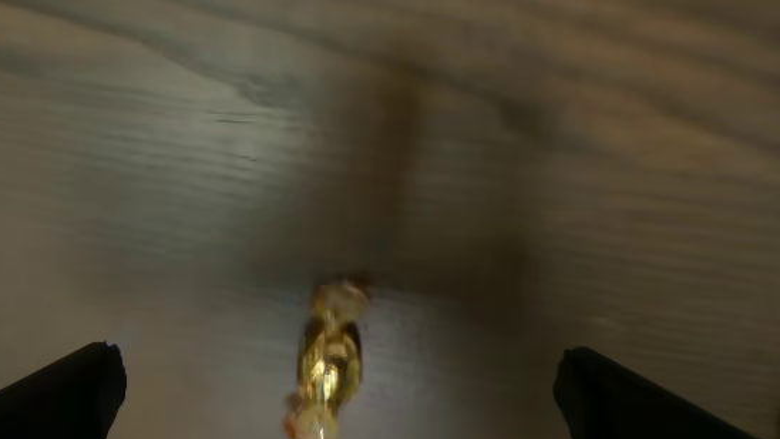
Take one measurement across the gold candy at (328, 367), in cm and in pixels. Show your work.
Physical size ~ 2.1 cm
Endpoints: (298, 362), (362, 373)
Size in pixels = sqrt((362 - 298)**2 + (373 - 362)**2) = 65 px
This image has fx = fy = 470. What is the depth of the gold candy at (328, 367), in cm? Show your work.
Distance = focal length * physical size / size in pixels = 470 * 2.1 / 65 = 15.2 cm
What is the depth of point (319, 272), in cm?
15.2
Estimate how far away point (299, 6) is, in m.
0.139
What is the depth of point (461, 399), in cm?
15.9
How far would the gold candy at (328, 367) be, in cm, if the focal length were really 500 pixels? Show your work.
Distance = focal length * physical size / size in pixels = 500 * 2.1 / 65 = 16.2 cm
